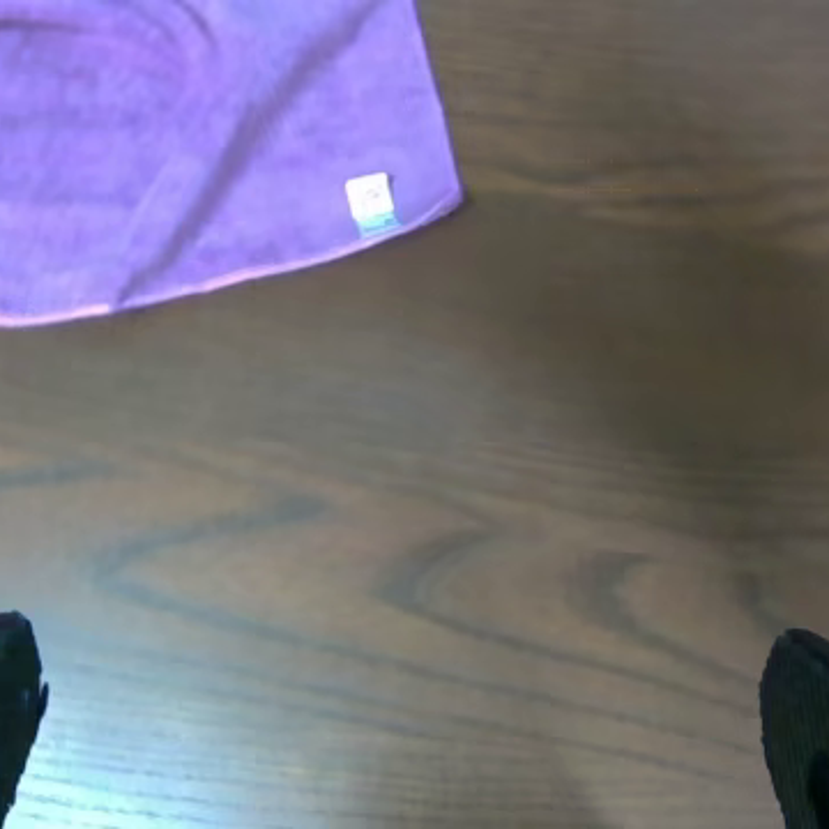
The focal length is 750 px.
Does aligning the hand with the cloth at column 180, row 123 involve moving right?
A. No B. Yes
A. No
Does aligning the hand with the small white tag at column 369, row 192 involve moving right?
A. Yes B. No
B. No
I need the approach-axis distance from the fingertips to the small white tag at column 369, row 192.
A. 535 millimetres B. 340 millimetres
B. 340 millimetres
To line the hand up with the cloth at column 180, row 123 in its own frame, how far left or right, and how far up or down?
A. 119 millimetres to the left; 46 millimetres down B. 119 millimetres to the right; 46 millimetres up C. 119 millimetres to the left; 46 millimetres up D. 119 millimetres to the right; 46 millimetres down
C. 119 millimetres to the left; 46 millimetres up
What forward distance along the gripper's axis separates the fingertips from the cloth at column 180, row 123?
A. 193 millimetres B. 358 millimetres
B. 358 millimetres
